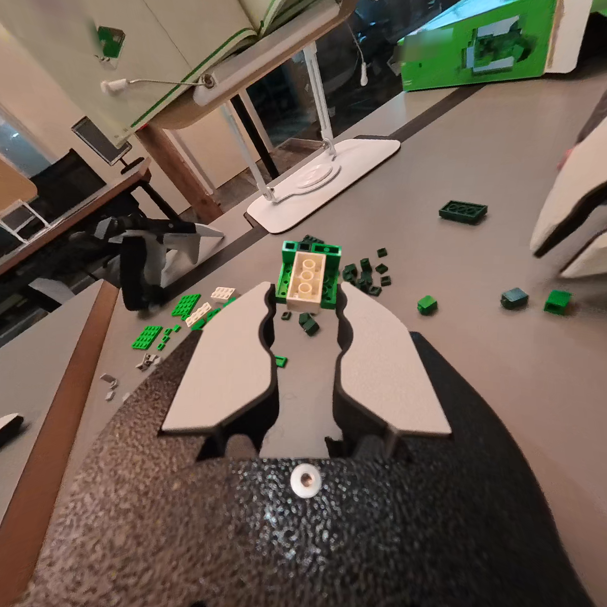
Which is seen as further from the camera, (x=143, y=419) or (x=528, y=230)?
(x=528, y=230)

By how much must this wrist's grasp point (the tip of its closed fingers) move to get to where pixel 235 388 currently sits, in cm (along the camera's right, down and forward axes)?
(-2.0, 3.3, -7.2)

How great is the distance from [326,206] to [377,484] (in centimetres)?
33.3

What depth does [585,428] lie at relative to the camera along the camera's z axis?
0.109 meters

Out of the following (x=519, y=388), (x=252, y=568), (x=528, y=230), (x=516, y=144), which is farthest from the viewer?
(x=516, y=144)

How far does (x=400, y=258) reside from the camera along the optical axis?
22.0cm

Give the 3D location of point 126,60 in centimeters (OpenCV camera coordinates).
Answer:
(-16.1, -22.1, 23.2)

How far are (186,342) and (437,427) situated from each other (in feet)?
0.260

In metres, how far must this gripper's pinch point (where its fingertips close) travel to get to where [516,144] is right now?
0.277

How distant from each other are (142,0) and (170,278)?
0.981 feet

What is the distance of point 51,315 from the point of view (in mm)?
465

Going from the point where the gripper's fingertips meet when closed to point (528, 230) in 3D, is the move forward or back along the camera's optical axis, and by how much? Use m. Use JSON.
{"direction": "forward", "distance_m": 0.039}

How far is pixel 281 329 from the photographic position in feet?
0.744

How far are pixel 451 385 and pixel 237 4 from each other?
1.231 feet

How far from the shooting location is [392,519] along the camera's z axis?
0.045 meters

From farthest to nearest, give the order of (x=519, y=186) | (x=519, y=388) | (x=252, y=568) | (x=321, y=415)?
(x=519, y=186) → (x=321, y=415) → (x=519, y=388) → (x=252, y=568)

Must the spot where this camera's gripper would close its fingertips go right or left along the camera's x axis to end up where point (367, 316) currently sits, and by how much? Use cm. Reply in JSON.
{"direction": "right", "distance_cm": 2.5}

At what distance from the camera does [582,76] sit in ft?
0.905

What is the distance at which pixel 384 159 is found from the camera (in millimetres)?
346

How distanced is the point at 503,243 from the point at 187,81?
1.039 ft

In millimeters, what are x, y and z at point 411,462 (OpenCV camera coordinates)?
(25, 36, 58)

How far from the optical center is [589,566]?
88 mm

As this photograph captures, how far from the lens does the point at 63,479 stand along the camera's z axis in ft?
0.731

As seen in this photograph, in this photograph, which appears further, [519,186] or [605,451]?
[519,186]

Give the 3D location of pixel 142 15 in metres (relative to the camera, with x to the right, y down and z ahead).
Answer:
(-0.142, -0.254, 0.225)

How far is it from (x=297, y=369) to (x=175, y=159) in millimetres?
2362

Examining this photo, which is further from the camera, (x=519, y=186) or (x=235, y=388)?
(x=519, y=186)
